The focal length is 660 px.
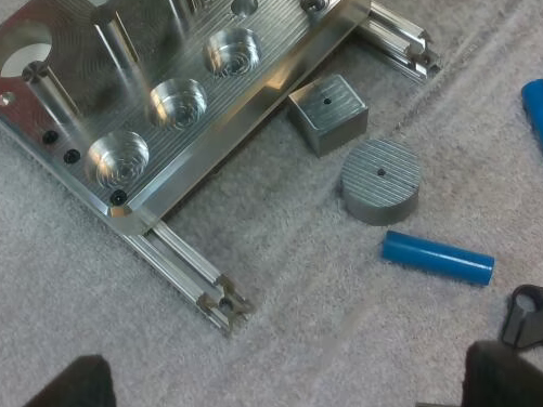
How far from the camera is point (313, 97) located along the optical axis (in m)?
0.446

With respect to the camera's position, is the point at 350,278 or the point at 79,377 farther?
the point at 350,278

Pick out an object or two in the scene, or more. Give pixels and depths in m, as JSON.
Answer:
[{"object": "fixture", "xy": [170, 65], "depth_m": 0.436}]

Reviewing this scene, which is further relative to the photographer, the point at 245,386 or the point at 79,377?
the point at 245,386

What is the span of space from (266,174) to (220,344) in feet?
0.397

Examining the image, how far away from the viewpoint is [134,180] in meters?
0.402

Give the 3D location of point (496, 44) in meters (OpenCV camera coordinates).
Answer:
(0.162, -0.115, 0.481)

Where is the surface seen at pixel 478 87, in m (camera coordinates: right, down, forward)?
(0.145, -0.082, 0.468)

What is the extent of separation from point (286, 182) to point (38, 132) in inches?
6.55

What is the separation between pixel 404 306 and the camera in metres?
0.406

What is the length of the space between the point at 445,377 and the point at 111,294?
0.704 feet

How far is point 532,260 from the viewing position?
0.410 metres

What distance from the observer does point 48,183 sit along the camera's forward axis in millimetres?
476

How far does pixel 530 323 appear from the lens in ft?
1.253

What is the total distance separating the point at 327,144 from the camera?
44.8 centimetres

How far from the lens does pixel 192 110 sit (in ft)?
1.382

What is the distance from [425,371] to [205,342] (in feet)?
0.435

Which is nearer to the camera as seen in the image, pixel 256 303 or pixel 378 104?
pixel 256 303
